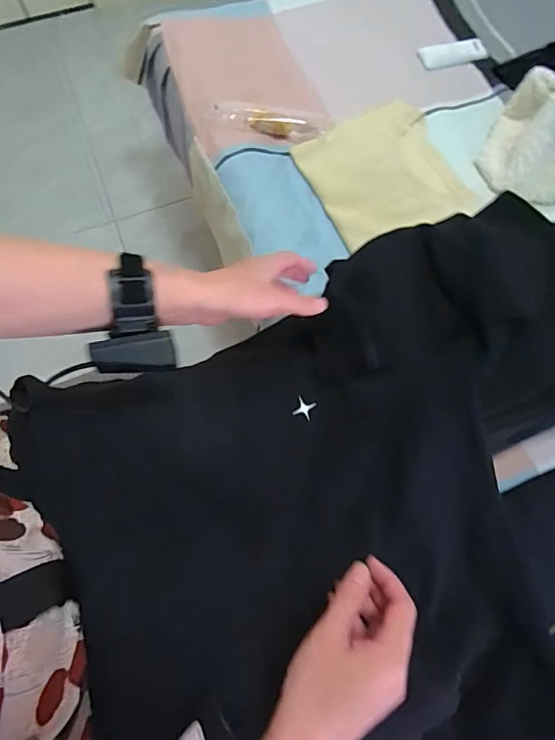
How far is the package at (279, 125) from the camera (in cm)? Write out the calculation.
Opposite edges: (210, 112), (325, 131)
True size across the view ≈ 19.3 cm
Size in the image = sqrt((325 - 210)^2 + (131 - 112)^2) = 117 px
Focal length ≈ 460 px
Depth = focal length * true size / size in the image = 460 * 19.3 / 117 = 75.9 cm
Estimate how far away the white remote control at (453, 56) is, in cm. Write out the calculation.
Opposite edges: (419, 60), (485, 48)
True size across the view ≈ 12.7 cm
Size in the image = sqrt((485 - 419)^2 + (60 - 48)^2) = 67 px
Depth = focal length * true size / size in the image = 460 * 12.7 / 67 = 87.2 cm
